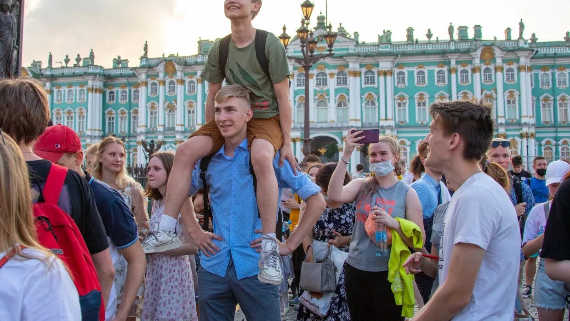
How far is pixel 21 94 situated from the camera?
2148mm

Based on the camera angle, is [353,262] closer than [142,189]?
Yes

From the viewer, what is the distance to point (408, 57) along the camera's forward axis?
42.9 metres

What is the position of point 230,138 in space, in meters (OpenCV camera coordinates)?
(-0.33, -0.13, 2.99)

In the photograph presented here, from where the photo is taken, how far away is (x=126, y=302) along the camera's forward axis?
2830 millimetres

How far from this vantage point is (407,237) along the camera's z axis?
3.81 m

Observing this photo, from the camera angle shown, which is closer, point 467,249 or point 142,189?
point 467,249

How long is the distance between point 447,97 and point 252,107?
136ft

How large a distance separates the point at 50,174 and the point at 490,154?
15.7 feet

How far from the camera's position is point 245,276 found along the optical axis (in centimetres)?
285

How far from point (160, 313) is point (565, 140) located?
45.4 m

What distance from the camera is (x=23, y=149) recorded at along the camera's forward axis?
2.18 meters

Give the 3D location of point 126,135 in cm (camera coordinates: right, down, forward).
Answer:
(-1601, -249, 4988)

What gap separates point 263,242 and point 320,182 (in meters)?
2.53

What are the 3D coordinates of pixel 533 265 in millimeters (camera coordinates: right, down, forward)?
(3215, 1351, 6371)

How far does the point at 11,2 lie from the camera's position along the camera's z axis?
22.2 feet

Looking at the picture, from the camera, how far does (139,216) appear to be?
193 inches

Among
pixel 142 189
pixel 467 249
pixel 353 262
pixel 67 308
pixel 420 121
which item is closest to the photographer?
pixel 67 308

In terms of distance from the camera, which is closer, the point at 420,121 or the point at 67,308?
the point at 67,308

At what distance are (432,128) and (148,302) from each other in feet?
9.52

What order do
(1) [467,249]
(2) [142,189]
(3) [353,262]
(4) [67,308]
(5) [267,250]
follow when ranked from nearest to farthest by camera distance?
(4) [67,308], (1) [467,249], (5) [267,250], (3) [353,262], (2) [142,189]

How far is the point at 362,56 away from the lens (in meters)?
42.5

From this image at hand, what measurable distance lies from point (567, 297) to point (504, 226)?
1.89m
